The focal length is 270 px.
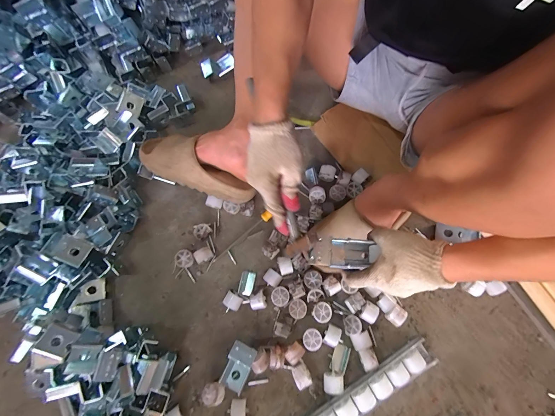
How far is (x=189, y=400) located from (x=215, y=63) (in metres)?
0.743

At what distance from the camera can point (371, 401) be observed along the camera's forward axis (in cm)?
44.9

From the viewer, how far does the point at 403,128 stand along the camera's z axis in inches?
18.85

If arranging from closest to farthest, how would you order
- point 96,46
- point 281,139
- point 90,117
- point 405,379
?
point 281,139, point 405,379, point 90,117, point 96,46

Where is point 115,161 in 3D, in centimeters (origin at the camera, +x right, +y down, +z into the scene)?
(-36.1, -10.5, 60.4)

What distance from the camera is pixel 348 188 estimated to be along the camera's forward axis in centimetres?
57.0

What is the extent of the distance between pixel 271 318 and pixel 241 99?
433 mm

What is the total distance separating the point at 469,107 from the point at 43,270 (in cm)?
71.6

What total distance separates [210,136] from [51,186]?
0.352 m

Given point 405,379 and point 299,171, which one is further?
point 405,379

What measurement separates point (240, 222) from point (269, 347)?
253 mm

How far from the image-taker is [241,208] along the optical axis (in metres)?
0.568

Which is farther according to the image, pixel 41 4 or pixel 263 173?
pixel 41 4

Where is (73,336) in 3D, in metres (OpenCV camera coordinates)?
(-0.339, 0.213, 0.461)

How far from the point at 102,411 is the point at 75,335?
0.137 meters

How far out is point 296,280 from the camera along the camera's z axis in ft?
1.716

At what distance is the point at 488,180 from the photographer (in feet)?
0.672

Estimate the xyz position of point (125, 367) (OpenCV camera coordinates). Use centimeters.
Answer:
(-26.5, 27.7, 48.2)

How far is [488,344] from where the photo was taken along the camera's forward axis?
1.638 ft

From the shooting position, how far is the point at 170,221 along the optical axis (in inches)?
23.35

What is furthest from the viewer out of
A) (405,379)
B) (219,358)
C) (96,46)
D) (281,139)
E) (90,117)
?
(96,46)

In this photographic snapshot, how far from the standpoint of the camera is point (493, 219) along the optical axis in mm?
220

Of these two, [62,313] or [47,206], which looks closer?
[62,313]
